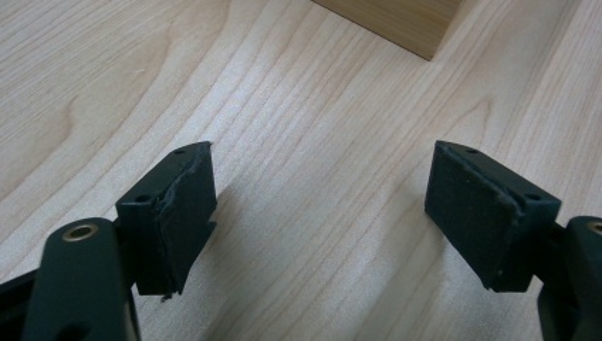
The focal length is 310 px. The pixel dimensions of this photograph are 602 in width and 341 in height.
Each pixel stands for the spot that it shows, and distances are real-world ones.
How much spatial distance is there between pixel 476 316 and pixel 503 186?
0.05m

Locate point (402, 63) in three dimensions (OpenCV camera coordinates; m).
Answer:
(0.044, -0.045, 0.129)

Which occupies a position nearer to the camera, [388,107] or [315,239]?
[315,239]

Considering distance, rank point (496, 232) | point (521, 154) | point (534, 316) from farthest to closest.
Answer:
point (521, 154), point (534, 316), point (496, 232)

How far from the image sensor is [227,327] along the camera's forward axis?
8.6 cm

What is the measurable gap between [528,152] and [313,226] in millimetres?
84

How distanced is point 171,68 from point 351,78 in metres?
0.07

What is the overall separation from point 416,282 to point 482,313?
19mm

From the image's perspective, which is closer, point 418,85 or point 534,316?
point 534,316

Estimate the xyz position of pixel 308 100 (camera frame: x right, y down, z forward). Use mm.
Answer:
(4, -27, 121)

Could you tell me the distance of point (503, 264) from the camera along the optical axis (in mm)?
61

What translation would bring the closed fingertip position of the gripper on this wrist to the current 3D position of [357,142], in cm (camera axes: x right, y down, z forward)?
(1.0, -1.7, 0.0)

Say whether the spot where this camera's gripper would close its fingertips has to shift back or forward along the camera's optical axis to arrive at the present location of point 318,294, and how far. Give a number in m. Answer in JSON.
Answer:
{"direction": "back", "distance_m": 0.022}

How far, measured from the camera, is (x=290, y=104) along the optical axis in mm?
120

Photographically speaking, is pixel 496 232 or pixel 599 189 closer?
pixel 496 232

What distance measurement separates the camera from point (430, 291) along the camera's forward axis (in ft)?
0.30

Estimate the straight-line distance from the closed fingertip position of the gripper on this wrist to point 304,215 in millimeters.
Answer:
17

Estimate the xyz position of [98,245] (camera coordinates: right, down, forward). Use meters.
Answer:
(-0.040, 0.015, 0.060)

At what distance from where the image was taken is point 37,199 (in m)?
0.10

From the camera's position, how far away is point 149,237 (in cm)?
6.6

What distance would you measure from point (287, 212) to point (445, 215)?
0.154 feet

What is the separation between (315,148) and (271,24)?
2.63 inches

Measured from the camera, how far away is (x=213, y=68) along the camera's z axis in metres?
0.13

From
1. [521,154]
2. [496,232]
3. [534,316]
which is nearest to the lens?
[496,232]

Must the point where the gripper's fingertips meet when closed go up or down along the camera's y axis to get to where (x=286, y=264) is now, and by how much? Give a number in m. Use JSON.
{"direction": "down", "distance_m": 0.022}

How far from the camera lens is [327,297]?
0.295ft

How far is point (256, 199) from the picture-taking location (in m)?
0.10
